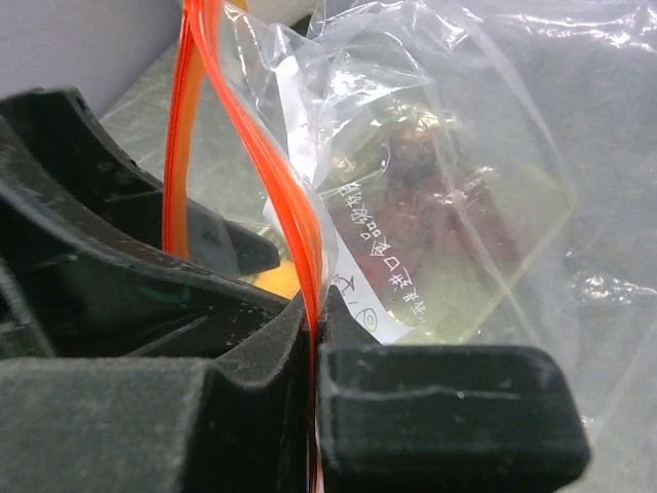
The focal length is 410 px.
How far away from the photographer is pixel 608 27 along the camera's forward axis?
1.696 ft

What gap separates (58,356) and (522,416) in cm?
12.8

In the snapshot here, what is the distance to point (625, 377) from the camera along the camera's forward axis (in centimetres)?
37.3

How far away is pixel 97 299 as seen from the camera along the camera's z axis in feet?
0.41

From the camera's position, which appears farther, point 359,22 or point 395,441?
point 359,22

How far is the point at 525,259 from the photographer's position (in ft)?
1.41

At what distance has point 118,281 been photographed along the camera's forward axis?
0.12m

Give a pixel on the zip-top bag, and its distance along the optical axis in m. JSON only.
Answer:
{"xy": [442, 196], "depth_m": 0.447}

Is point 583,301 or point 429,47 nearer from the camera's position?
point 583,301

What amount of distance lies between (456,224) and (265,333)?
37.4 cm

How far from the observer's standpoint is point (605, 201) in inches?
17.88

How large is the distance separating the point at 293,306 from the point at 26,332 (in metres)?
0.07

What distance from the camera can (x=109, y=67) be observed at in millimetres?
643

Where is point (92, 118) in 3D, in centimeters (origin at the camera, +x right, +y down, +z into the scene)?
(-10.8, -5.5, 17.7)

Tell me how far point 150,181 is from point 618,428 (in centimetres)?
42.4

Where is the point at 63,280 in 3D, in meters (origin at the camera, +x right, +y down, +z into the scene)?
(-0.081, 0.011, 0.119)

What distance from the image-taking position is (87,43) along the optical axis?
0.60 m

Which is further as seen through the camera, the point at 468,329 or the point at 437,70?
the point at 437,70
